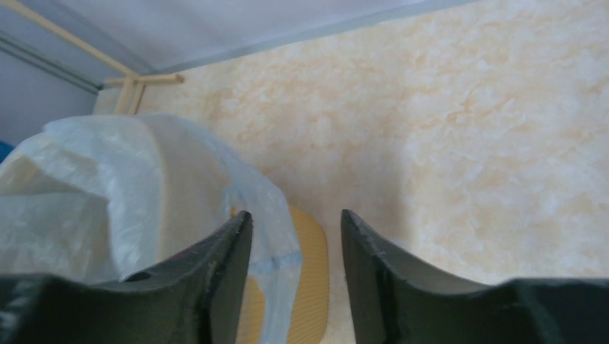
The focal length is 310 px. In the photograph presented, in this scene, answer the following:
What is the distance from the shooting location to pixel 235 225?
11.9 cm

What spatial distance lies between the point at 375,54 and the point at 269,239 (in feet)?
1.267

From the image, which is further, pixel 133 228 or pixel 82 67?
pixel 82 67

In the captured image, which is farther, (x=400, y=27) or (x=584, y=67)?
(x=400, y=27)

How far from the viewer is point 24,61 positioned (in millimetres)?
728

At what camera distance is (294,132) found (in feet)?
1.695

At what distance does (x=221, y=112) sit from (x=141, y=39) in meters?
0.263

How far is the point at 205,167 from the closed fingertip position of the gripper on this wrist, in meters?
0.088

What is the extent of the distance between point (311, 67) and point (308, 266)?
0.339 metres

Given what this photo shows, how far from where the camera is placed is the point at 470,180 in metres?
0.382

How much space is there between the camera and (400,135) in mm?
436

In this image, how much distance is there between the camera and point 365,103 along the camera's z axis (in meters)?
0.474

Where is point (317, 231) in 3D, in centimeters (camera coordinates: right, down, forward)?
(1.7, 7.9, 42.3)

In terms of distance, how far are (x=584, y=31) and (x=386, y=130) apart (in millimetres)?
258

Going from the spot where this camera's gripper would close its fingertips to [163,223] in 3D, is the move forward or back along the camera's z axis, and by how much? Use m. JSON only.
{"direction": "forward", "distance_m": 0.021}

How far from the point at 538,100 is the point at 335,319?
1.226ft

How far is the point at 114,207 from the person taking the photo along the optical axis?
0.176 m

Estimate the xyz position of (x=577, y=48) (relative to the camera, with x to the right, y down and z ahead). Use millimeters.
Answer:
(328, -152, 370)

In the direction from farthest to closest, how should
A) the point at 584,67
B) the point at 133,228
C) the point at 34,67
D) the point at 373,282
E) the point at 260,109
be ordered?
the point at 34,67, the point at 260,109, the point at 584,67, the point at 133,228, the point at 373,282

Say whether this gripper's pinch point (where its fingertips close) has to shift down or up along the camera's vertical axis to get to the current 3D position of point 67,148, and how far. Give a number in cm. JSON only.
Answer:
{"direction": "up", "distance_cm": 3.7}

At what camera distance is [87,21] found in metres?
0.627

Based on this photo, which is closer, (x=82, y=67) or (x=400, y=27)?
(x=400, y=27)

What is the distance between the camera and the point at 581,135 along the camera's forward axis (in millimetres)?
345

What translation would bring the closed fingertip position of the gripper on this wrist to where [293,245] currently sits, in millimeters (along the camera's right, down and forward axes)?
(-4, 32, 79)

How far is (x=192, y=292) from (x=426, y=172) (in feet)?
1.279

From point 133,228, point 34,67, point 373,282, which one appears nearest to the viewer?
point 373,282

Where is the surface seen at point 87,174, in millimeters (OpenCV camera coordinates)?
(-149, 0, 211)
